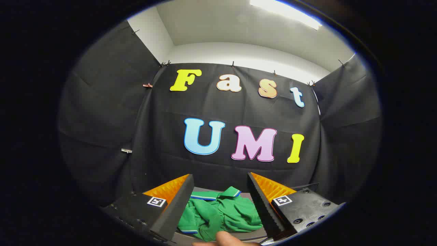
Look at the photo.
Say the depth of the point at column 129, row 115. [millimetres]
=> It's about 704 millimetres away.
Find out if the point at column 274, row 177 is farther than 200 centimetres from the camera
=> no
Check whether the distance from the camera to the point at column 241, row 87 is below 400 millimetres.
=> no
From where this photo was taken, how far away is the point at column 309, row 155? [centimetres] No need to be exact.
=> I'd estimate 83 centimetres.
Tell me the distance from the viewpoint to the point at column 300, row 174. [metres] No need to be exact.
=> It's about 0.78 metres away.
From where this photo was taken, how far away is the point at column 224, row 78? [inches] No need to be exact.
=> About 40 inches.
